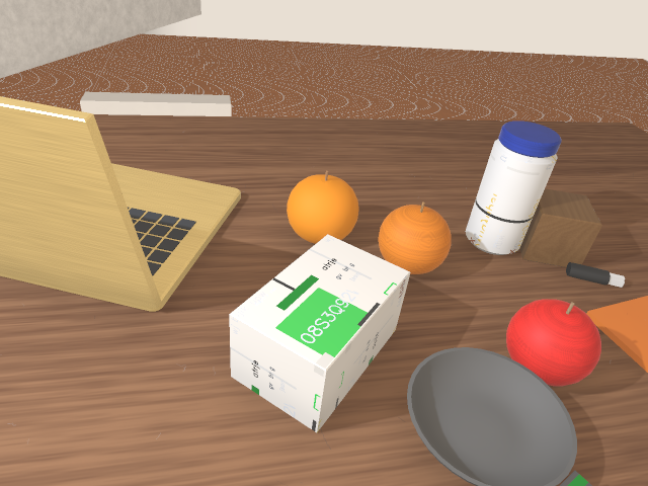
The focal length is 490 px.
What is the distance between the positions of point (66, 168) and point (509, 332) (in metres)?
0.343

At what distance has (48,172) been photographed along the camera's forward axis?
0.310 m

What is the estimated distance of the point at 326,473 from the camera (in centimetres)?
31.8

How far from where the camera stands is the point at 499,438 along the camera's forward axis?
34.7 cm

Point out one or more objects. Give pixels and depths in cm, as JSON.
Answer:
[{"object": "jar", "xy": [512, 186], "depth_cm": 48.2}, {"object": "bowl", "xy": [491, 419], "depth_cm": 35.9}, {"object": "plug", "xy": [593, 274], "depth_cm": 50.6}, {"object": "box", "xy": [316, 328], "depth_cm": 32.9}]

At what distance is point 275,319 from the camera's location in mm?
332

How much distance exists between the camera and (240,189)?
59.5 cm

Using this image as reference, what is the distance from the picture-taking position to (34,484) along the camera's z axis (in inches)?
11.62

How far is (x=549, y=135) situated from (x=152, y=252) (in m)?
0.399

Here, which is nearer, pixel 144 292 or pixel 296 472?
pixel 296 472

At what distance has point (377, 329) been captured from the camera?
0.370 meters

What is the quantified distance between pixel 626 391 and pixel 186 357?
1.170 ft

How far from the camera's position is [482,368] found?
1.259 feet

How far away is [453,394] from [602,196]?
0.452 m

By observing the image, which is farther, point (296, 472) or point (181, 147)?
point (181, 147)

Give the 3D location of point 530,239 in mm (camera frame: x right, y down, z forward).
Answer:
(220, -4, 520)

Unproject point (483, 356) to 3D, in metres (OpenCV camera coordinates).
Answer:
(0.126, 0.090, 0.384)

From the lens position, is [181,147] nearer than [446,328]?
No
